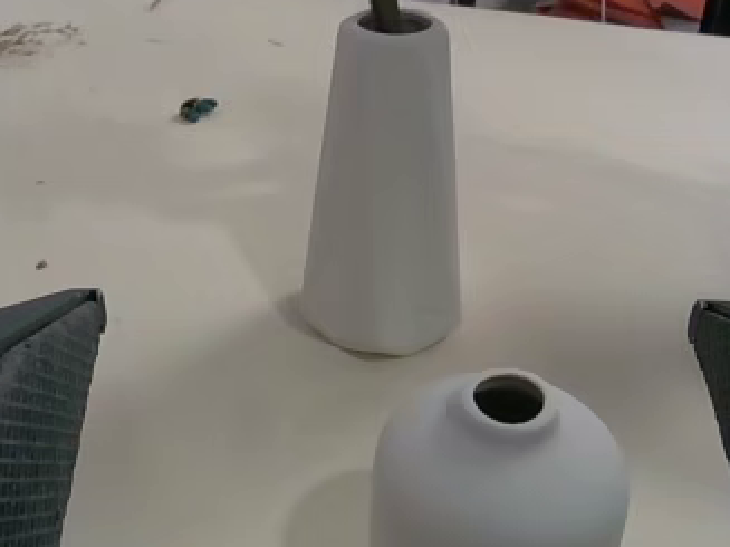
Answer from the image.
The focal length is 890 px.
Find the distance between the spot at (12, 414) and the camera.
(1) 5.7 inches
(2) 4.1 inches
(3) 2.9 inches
3

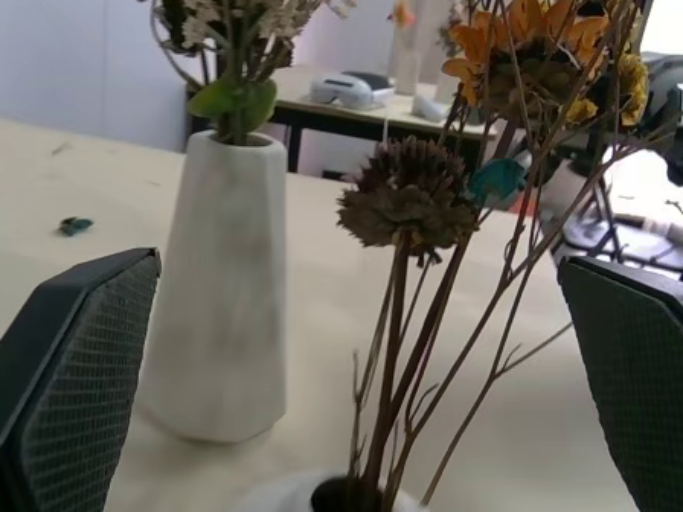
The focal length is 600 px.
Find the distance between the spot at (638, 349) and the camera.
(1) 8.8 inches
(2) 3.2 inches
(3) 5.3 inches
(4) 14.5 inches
2

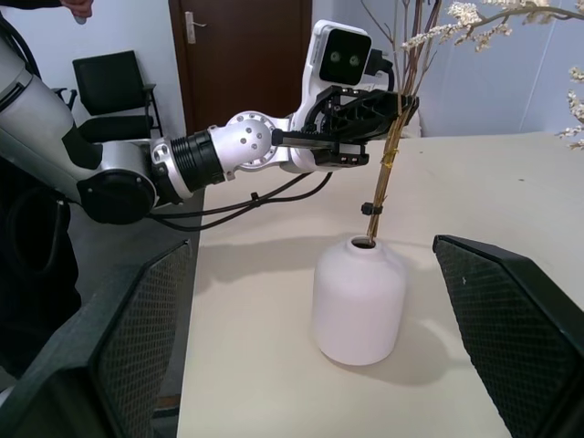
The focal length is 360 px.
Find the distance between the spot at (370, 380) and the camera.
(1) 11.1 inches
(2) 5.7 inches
1

